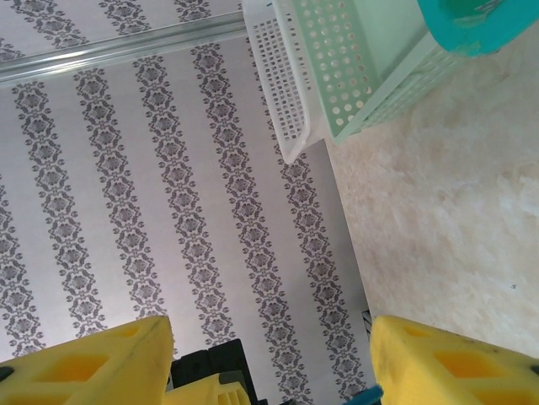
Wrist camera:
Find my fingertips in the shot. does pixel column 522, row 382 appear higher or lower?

lower

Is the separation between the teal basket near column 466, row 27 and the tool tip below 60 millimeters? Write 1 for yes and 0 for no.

0

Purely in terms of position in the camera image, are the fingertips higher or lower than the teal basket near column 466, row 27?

lower

